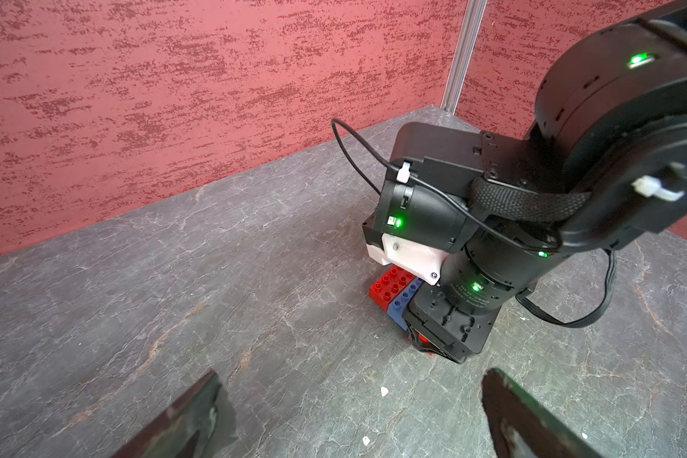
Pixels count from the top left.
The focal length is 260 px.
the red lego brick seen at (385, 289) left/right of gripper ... Right.
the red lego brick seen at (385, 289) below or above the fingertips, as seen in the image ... Above.
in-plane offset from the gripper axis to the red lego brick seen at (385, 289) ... Right: 0.04m, down: 0.13m.
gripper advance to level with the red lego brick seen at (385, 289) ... 0.21m.
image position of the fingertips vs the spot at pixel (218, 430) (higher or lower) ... Higher.
